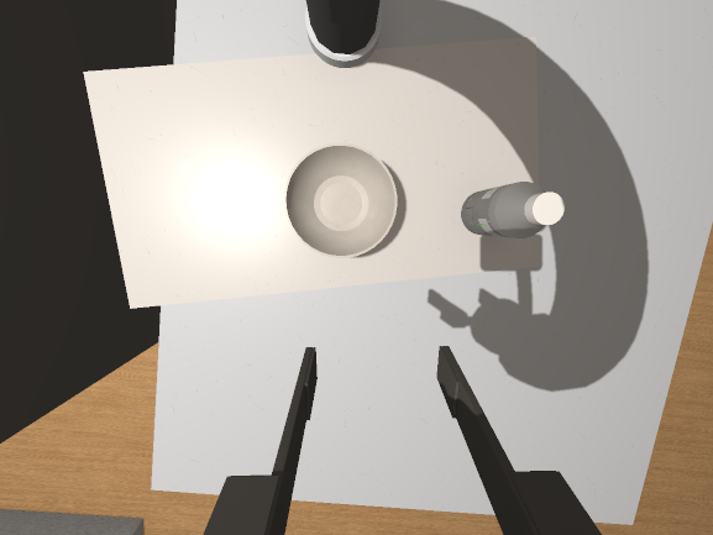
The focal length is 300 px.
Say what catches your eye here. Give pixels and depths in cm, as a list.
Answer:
- bowl (340, 200): 39.4 cm
- bottle (512, 210): 29.8 cm

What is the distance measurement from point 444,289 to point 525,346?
0.150 m

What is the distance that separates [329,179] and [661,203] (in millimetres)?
462

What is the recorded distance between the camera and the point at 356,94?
379 mm

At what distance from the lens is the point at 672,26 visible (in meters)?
0.380

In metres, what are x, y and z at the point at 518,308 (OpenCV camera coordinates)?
(0.231, 0.058, 0.430)

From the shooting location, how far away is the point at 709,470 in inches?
50.62

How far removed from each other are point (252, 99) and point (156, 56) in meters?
0.612

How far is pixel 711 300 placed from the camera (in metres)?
1.173

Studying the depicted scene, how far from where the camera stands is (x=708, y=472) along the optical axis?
4.224 ft

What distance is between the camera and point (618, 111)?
394 mm

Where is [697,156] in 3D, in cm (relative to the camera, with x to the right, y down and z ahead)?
(46.9, -15.3, 40.6)

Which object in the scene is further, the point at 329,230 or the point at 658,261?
the point at 658,261

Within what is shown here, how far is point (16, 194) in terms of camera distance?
18.88 inches

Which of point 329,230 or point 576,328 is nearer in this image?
point 329,230

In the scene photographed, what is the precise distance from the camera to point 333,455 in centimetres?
45.4

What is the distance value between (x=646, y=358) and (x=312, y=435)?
0.508 m
